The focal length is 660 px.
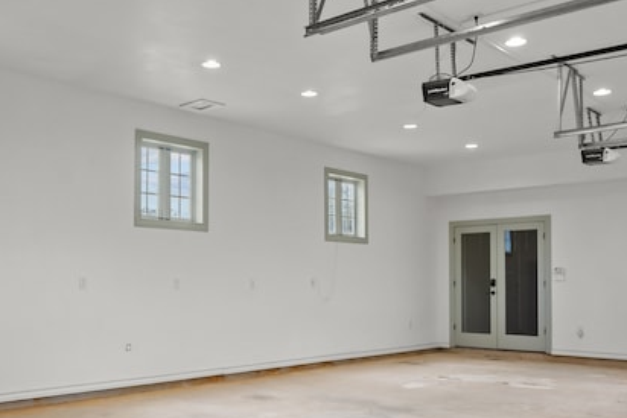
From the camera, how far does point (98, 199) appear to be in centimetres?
674

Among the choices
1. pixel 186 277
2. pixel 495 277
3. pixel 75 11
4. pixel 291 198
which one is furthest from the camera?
pixel 495 277

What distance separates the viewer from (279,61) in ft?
19.7

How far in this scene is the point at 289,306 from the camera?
8902 mm

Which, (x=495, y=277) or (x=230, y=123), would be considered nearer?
(x=230, y=123)

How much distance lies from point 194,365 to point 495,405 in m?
3.30

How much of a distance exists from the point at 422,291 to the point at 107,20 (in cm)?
799

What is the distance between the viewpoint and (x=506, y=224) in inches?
446

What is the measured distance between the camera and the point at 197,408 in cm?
610

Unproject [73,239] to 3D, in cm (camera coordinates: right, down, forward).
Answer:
(-243, 31, 649)

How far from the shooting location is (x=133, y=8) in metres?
4.75

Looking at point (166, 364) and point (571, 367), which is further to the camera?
point (571, 367)

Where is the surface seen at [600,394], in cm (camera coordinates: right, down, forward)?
(309, 201, 739)

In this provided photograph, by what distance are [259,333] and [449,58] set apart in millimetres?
4247

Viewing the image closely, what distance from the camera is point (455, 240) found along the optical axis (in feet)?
38.8

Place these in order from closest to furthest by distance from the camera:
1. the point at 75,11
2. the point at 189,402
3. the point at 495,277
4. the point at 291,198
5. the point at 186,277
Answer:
the point at 75,11
the point at 189,402
the point at 186,277
the point at 291,198
the point at 495,277

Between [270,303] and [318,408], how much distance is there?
2.51 m

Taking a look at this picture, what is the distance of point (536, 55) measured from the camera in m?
5.95

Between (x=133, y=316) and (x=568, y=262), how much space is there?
693 cm

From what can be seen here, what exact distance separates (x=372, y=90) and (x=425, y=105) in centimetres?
92

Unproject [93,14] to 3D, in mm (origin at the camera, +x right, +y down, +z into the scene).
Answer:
(-1647, -1459, 4848)

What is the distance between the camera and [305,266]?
921cm

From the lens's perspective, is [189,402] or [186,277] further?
[186,277]
